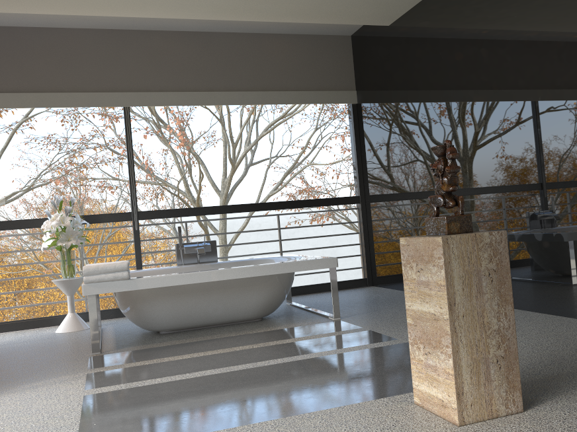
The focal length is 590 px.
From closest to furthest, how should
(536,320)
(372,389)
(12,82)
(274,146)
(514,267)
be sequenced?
1. (372,389)
2. (536,320)
3. (514,267)
4. (12,82)
5. (274,146)

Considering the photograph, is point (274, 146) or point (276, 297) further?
point (274, 146)

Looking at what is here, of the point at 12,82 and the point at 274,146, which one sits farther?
the point at 274,146

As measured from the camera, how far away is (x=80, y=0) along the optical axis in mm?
4859

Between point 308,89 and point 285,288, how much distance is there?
2758mm

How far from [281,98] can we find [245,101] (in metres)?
0.42

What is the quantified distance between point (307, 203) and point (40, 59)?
316cm

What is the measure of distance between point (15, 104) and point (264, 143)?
355 cm

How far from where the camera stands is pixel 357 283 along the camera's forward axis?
6.89 metres

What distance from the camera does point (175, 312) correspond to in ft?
15.3

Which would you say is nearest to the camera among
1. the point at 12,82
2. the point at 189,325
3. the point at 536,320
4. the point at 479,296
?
the point at 479,296

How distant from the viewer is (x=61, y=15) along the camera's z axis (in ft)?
18.7

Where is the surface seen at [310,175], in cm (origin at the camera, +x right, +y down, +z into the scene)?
(33, -61, 878)

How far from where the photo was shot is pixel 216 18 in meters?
5.48

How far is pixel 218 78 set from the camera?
647 centimetres

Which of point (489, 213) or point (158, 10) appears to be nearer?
point (489, 213)

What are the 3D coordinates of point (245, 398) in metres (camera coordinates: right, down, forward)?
(-0.20, 0.85, 2.75)

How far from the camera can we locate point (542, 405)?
2261mm

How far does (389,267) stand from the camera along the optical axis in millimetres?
6473

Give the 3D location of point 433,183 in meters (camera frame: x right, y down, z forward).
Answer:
(1.36, -0.31, 5.47)

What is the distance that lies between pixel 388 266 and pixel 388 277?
0.41ft

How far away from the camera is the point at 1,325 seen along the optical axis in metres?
5.77

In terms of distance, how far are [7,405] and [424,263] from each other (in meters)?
2.24
